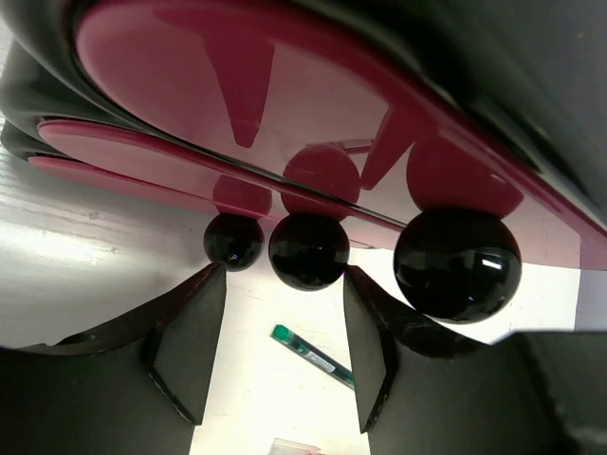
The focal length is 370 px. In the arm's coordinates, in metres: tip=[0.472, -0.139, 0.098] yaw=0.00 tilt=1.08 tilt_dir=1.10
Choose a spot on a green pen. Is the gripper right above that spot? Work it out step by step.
Green pen: pixel (283, 336)
Going straight down, the gripper lands at: (283, 272)
Error right in the image ≈ 0.060 m
Error up in the image ≈ -0.050 m
Image right, in the arm's axes = (cos(yaw), sin(yaw)) = (cos(0.00), sin(0.00)) = (1.000, 0.000)
Image up, in the arm's axes = (-sin(yaw), cos(yaw)) = (0.000, 1.000)
Move = error right * image right + error up * image up = 0.060 * (1.000, 0.000) + (-0.050) * (0.000, 1.000) = (0.060, -0.050) m
Goal = tip + move = (0.472, -0.139) + (0.060, -0.050) = (0.532, -0.189) m
Length of the move = sqrt(0.060^2 + (-0.050)^2) = 0.078 m
Lined up (within 0.02 m)? 0.078 >= 0.02, so no
